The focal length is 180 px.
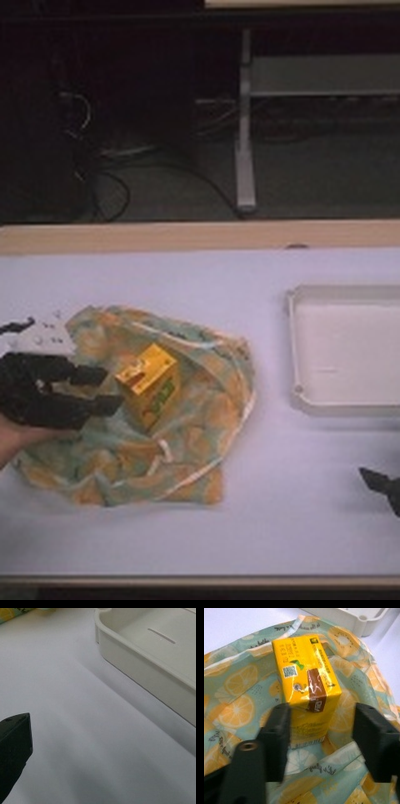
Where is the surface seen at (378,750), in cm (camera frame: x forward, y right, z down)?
(7.2, 3.2, 1.8)

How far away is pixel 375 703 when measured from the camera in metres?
0.15

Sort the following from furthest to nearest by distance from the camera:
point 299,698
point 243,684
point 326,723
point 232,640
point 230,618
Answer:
1. point 230,618
2. point 232,640
3. point 243,684
4. point 326,723
5. point 299,698

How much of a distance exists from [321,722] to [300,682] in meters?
0.05

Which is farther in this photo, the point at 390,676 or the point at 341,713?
the point at 390,676

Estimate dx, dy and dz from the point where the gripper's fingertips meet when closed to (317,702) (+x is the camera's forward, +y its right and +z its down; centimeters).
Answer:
(1.0, -0.2, -1.0)

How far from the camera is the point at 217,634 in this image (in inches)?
11.75

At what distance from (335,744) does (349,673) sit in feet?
0.26

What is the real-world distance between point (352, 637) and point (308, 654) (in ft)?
0.38

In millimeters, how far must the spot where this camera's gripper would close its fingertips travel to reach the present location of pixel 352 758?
48

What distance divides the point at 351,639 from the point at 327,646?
1.62 inches

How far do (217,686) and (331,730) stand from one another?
13.6 centimetres

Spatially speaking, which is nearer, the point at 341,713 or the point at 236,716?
the point at 341,713

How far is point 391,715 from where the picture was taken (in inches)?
6.35

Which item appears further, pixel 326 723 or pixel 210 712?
pixel 210 712

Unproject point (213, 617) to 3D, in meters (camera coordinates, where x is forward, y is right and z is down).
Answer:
(0.318, -0.158, -0.158)

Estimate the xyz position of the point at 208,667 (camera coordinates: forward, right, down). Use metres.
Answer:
(0.186, -0.097, -0.040)

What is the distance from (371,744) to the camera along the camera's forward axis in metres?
0.08

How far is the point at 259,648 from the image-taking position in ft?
0.64

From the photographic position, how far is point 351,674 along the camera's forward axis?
184 mm

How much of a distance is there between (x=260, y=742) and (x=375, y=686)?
196mm

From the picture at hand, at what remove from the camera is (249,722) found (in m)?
0.22

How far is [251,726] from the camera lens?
0.22 meters

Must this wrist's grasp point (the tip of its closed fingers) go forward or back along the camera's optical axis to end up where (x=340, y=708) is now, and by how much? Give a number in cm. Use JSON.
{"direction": "forward", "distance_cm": 7.0}

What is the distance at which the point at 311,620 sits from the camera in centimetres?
21.7

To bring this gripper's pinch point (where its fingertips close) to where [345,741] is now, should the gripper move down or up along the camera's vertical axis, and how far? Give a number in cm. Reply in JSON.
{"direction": "down", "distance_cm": 3.0}

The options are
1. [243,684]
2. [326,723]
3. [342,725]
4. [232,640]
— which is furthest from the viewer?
[232,640]
